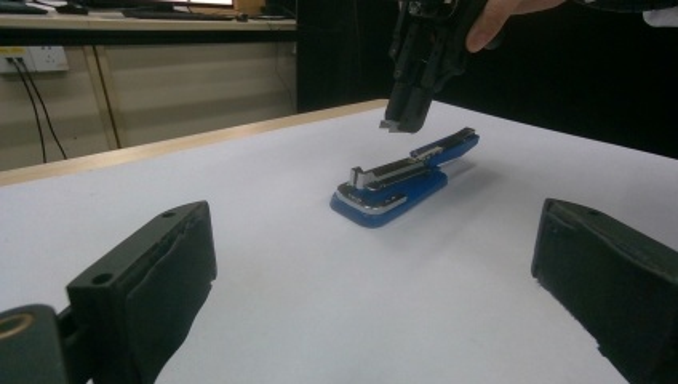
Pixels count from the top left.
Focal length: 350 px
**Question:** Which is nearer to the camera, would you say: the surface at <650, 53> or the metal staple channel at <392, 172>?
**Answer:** metal staple channel at <392, 172>

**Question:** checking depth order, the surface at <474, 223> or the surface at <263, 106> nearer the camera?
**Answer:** surface at <474, 223>

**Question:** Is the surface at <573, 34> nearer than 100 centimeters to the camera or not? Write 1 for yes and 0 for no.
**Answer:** 1

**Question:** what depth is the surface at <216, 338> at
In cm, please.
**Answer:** 18.9

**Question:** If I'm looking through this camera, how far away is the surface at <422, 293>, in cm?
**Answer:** 23.0

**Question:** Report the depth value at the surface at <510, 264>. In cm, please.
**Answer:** 26.3

